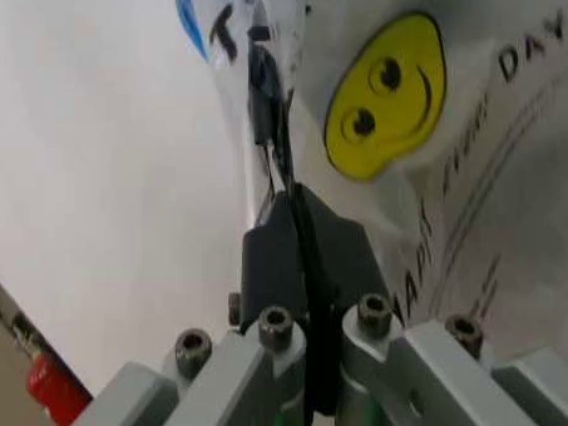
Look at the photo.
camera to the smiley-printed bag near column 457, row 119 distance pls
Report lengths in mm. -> Roughly 331 mm
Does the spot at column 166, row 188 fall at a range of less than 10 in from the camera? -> No
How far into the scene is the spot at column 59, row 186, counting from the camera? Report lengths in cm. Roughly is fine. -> Roughly 59 cm
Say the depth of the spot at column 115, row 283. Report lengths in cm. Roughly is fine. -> Roughly 65 cm
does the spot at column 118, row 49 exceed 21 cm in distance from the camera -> Yes
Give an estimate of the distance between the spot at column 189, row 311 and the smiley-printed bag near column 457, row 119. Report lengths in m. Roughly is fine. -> Roughly 0.43 m
